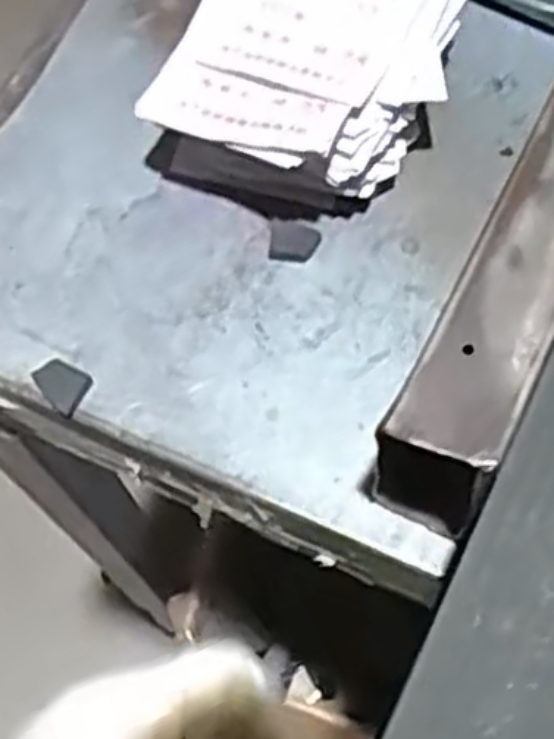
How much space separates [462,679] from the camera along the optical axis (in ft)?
1.028

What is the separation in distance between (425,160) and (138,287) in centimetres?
14.1

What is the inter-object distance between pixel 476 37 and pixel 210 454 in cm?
23.5

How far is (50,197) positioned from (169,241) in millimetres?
58

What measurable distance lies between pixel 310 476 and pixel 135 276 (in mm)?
118

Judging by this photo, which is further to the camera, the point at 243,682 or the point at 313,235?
the point at 313,235

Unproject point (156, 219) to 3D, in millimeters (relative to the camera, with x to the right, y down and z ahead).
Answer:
(-53, -66, 463)

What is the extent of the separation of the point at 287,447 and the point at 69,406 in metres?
0.090

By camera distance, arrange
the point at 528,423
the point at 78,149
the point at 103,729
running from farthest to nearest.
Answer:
the point at 78,149 → the point at 528,423 → the point at 103,729

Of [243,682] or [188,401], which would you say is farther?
[188,401]

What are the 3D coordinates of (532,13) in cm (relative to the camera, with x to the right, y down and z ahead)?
(12.2, -16.9, 49.5)

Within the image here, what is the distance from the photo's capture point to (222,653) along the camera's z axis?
0.964 ft

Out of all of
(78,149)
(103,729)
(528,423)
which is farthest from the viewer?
(78,149)

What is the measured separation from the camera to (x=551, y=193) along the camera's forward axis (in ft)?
1.200

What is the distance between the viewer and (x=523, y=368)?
341mm

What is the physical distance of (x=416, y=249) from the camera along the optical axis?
450mm

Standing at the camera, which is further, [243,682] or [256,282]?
[256,282]

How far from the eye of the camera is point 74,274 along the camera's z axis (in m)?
0.451

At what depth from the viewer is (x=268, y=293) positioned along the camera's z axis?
444 mm

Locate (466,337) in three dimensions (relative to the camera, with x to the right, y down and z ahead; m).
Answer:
(0.064, -0.011, 0.344)

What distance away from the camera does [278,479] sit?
1.354 ft

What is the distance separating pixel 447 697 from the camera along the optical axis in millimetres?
312

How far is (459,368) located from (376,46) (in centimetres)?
16.9
